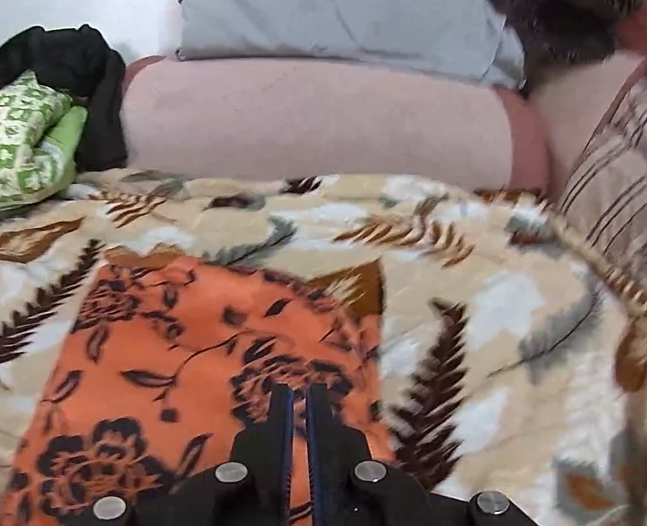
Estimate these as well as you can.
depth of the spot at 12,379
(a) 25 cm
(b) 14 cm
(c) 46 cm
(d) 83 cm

a

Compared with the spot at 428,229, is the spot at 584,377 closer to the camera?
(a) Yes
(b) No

a

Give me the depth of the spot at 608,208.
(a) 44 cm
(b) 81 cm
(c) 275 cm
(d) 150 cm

a

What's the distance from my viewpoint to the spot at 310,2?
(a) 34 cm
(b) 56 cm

b

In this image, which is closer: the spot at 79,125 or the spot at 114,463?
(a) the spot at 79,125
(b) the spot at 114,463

b

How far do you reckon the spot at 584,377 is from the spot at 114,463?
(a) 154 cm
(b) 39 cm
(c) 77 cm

b

